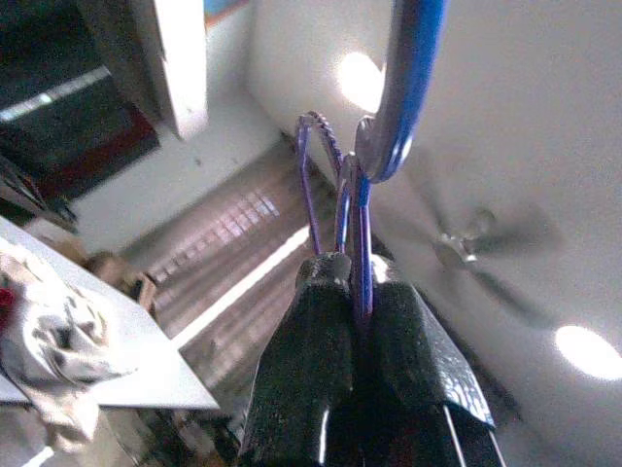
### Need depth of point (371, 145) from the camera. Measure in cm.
Roughly 6.4 centimeters.

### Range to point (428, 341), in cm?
Roughly 6.3 centimeters.

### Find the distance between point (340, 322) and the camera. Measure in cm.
Roughly 6.7 centimeters.

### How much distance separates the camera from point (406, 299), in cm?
Roughly 7.0 centimeters.

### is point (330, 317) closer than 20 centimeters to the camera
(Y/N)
Y.

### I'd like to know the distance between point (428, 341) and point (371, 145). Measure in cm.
Roughly 3.2 centimeters.

